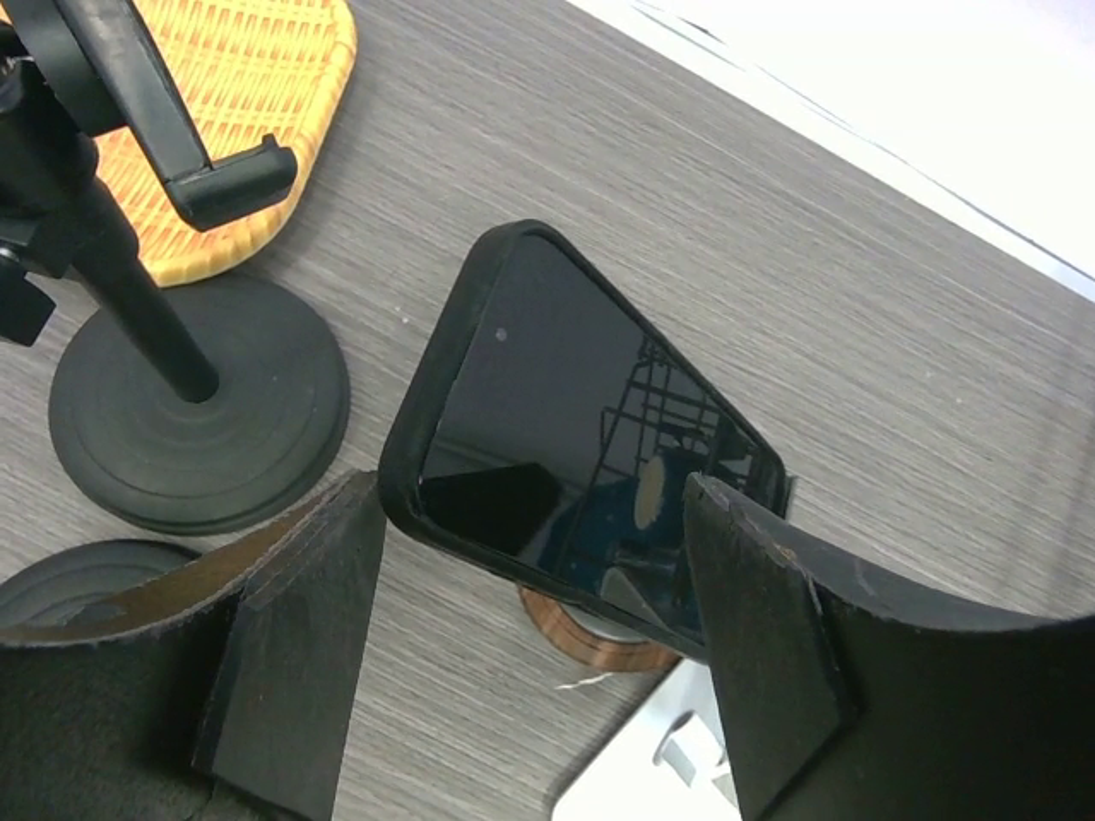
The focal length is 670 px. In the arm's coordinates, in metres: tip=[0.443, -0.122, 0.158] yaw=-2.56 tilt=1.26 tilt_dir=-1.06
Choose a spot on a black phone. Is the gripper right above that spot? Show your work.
Black phone: pixel (553, 428)
Spot straight below the gripper: (534, 496)
Offset right in the picture: about 0.003 m
Offset up in the picture: about 0.014 m
Picture right, in the arm's axes = (cos(yaw), sin(yaw)) = (cos(-2.56), sin(-2.56)) = (-0.836, -0.549)
Picture up, in the arm's axes = (-sin(yaw), cos(yaw)) = (0.549, -0.836)
Move = offset right * picture right + offset up * picture up = 0.003 * (-0.836, -0.549) + 0.014 * (0.549, -0.836) = (0.005, -0.013) m
Goal = tip + move = (0.443, -0.122) + (0.005, -0.013) = (0.448, -0.135) m
Length of the move = sqrt(0.005^2 + (-0.013)^2) = 0.014 m
Lined up (within 0.02 m)? 0.014 < 0.02, so yes
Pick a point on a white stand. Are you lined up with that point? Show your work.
White stand: pixel (640, 773)
Spot straight below the gripper: (534, 496)
Offset right in the picture: about 0.068 m
Offset up in the picture: about -0.073 m
Picture right, in the arm's axes = (cos(yaw), sin(yaw)) = (cos(-2.56), sin(-2.56)) = (-0.836, -0.549)
Picture up, in the arm's axes = (-sin(yaw), cos(yaw)) = (0.549, -0.836)
Move = offset right * picture right + offset up * picture up = 0.068 * (-0.836, -0.549) + (-0.073) * (0.549, -0.836) = (-0.097, 0.024) m
Goal = tip + move = (0.443, -0.122) + (-0.097, 0.024) = (0.346, -0.098) m
Length of the move = sqrt((-0.097)^2 + 0.024^2) = 0.100 m
Lined up (within 0.02 m)? 0.100 >= 0.02, so no
